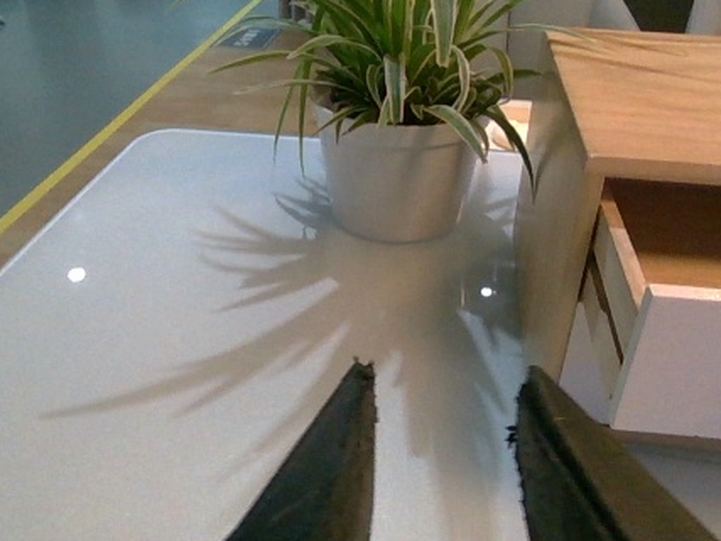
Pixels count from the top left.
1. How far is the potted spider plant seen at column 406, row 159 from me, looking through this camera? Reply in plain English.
58.0 cm.
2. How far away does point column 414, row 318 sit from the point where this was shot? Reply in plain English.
I'd estimate 56.5 cm.
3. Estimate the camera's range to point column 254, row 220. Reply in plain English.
It's 68.9 cm away.
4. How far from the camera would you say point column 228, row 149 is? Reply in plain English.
81.9 cm or so.
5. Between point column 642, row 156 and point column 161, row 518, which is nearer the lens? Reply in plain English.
Point column 642, row 156 is the nearer one.
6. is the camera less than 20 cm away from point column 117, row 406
no
